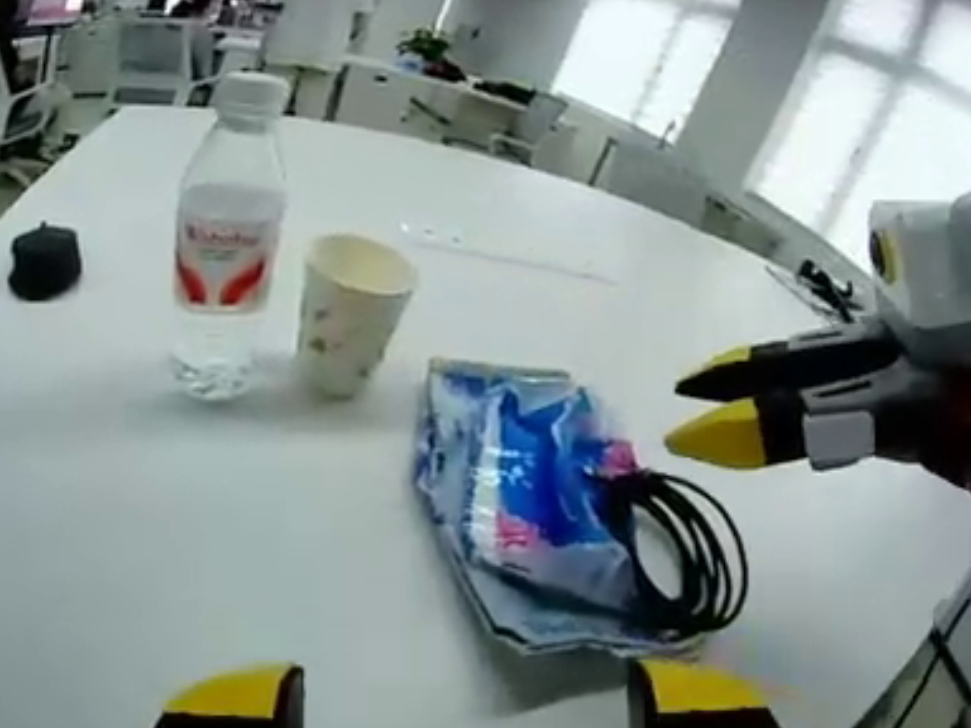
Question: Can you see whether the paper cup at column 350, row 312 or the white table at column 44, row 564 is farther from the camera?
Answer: That would be the paper cup.

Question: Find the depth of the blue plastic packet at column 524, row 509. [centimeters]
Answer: 27.4 centimeters.

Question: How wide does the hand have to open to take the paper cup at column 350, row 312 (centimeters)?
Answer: Maybe 5.4 centimeters.

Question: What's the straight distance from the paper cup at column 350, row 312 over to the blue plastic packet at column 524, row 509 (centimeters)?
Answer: Approximately 13.9 centimeters.

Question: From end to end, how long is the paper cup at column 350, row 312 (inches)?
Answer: Around 4.0 inches long.

